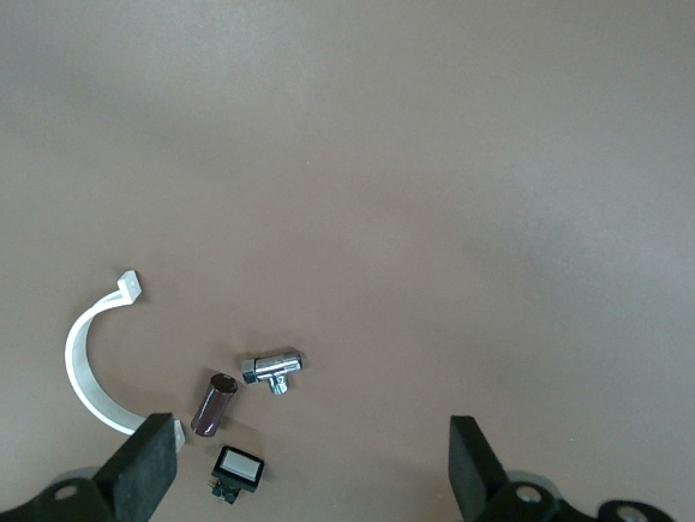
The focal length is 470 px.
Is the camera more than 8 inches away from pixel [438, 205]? yes
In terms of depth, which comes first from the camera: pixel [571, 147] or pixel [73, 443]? pixel [571, 147]
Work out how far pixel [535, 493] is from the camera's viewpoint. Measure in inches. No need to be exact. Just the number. 4
